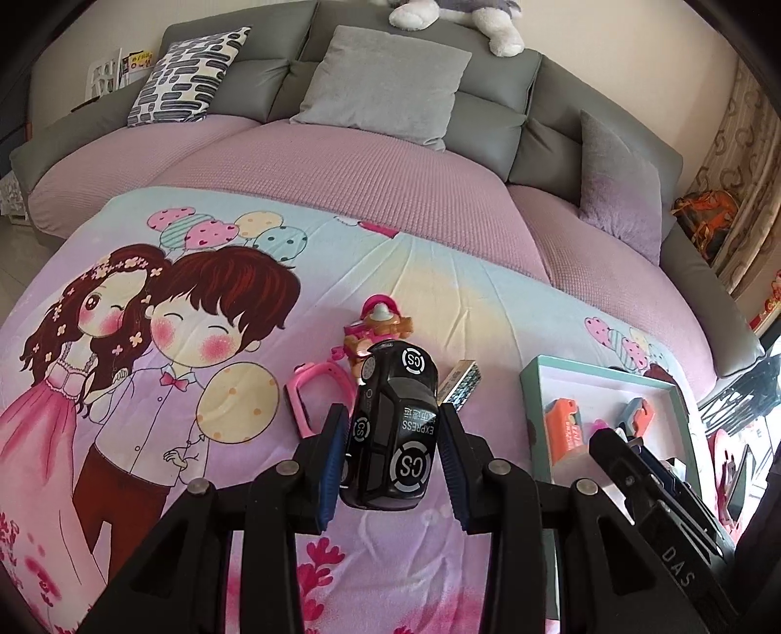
Q: Does the black toy car span more than 2 centimetres in width? True or false?
A: True.
Q: How does the black toy car compare with the pink watch in distance from the camera? Answer closer or farther.
A: closer
